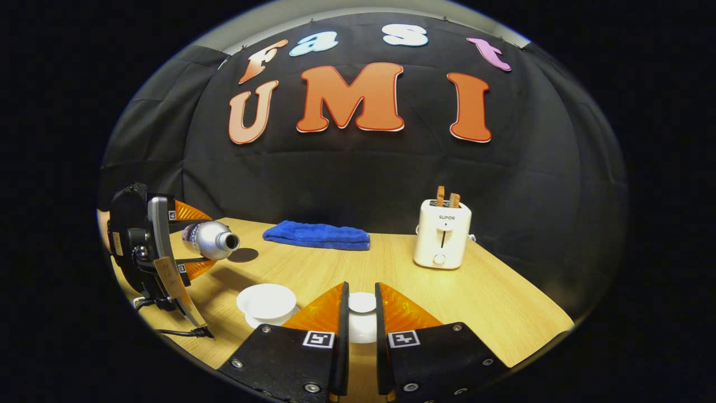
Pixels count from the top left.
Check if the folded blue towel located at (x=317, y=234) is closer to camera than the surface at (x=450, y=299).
No.
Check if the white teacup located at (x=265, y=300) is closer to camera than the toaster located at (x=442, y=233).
Yes.
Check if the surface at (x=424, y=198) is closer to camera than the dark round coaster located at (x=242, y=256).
No.
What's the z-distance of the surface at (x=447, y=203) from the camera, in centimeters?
46.8 centimeters.
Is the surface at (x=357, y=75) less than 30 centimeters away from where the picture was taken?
No.
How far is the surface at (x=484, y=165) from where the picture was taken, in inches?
19.2 inches.
